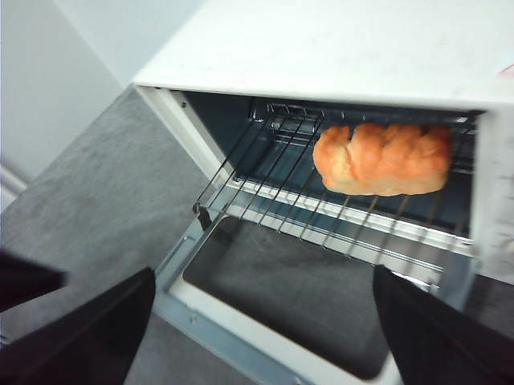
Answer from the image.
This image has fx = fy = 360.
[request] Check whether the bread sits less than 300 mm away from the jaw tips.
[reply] yep
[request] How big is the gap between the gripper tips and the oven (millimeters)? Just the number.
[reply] 165
